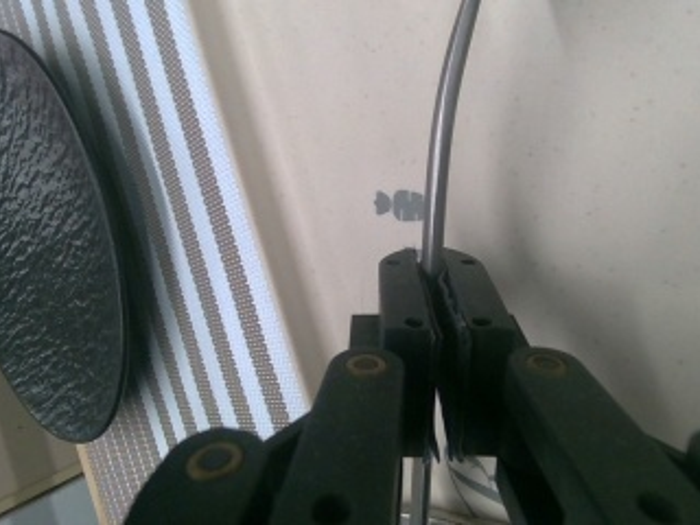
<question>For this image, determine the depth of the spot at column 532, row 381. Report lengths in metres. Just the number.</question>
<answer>0.063</answer>
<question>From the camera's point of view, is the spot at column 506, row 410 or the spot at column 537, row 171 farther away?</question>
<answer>spot at column 537, row 171</answer>
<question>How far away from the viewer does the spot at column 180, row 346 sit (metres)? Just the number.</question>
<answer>0.213</answer>
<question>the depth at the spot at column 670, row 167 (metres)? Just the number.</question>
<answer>0.084</answer>
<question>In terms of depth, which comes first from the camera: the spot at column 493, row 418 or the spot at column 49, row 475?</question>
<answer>spot at column 493, row 418</answer>
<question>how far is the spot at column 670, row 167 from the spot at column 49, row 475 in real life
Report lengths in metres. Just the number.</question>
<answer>1.408</answer>
